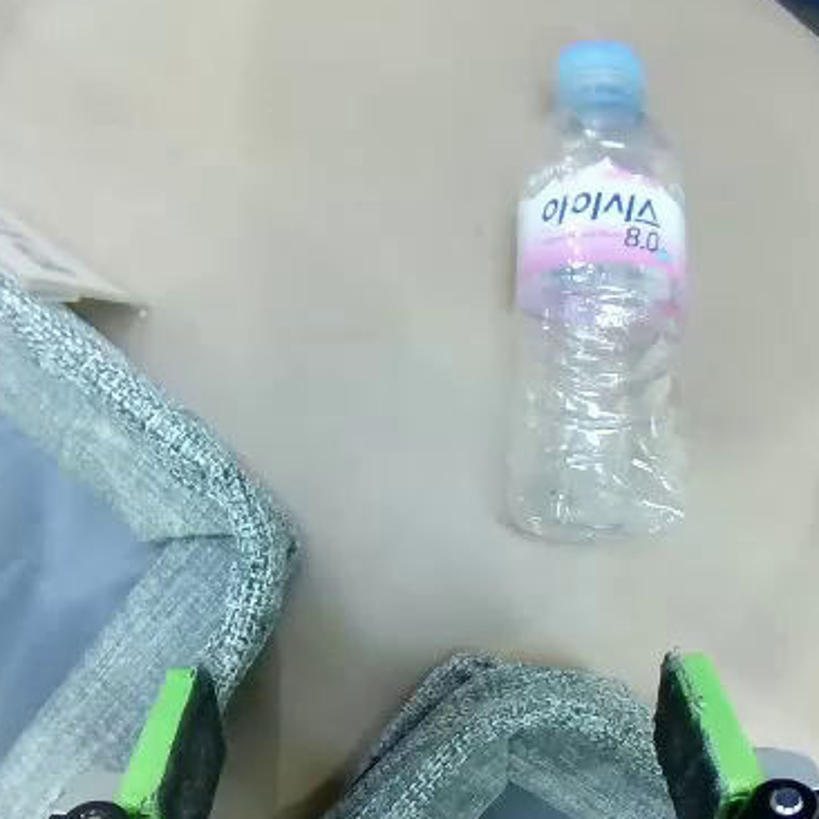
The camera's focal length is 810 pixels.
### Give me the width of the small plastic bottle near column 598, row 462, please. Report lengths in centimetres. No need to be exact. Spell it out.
five centimetres

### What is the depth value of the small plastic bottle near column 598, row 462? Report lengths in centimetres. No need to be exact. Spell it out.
twenty-three centimetres

